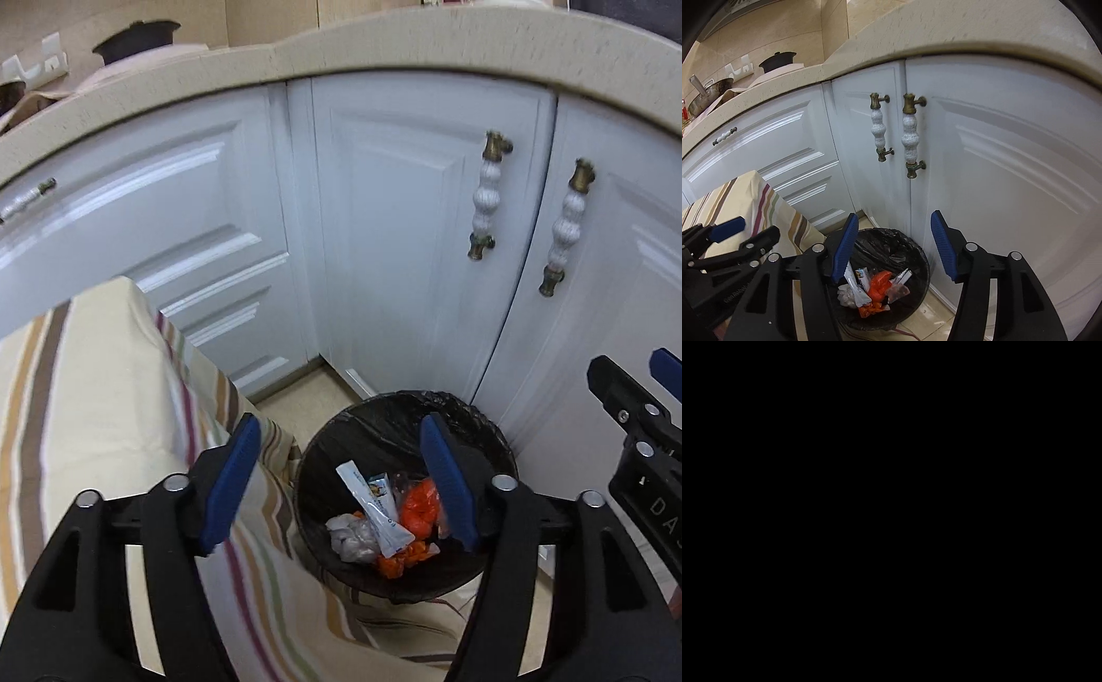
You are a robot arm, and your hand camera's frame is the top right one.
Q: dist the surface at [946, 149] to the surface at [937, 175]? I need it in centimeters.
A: about 4.5 centimeters
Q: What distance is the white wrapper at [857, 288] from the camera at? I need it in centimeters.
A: about 32.9 centimeters
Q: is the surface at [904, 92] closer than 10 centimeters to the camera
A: no
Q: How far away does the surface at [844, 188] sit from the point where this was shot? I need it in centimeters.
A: about 70.2 centimeters
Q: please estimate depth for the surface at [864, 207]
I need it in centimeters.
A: about 73.9 centimeters
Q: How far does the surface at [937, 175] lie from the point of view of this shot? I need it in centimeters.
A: about 21.8 centimeters
